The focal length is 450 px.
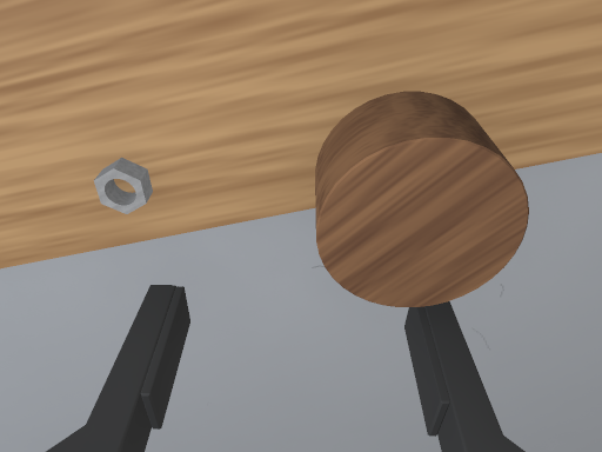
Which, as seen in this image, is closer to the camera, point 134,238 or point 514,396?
point 134,238

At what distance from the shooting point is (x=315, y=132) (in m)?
0.119

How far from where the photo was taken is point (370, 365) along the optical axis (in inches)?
7.06

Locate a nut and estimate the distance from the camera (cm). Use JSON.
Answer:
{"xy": [119, 195], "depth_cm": 12.8}

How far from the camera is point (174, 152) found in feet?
0.404

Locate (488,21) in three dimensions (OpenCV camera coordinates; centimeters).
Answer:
(4.3, -4.7, 10.3)

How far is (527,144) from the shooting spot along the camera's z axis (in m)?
0.120

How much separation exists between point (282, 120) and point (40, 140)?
0.067 m

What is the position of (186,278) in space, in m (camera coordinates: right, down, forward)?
(-0.040, 0.018, 0.154)

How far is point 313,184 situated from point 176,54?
0.049 metres

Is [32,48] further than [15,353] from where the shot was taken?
No

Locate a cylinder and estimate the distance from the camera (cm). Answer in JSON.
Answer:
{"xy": [415, 201], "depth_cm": 9.8}

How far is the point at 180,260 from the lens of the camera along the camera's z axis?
14.9cm

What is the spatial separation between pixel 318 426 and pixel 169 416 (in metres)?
0.068

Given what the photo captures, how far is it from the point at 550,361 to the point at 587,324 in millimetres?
23

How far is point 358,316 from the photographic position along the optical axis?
0.535ft

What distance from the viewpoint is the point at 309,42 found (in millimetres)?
106

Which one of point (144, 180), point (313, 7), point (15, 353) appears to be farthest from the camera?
point (15, 353)

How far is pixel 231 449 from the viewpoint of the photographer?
21.9cm
